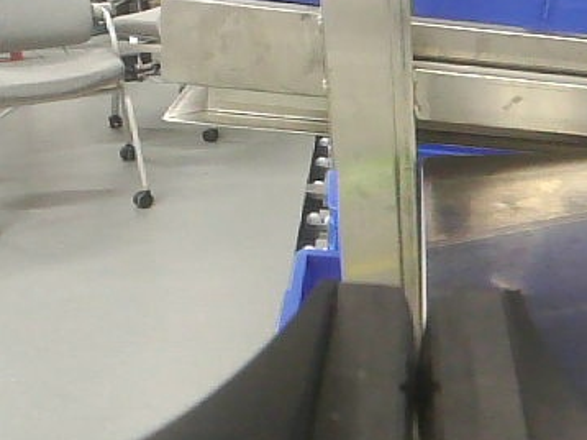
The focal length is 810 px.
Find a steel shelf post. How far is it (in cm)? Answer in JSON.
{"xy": [364, 35], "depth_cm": 55.6}
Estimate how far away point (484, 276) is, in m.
0.453
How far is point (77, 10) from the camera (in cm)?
274.7
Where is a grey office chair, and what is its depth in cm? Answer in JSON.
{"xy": [33, 35], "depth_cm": 268.1}
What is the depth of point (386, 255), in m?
0.579
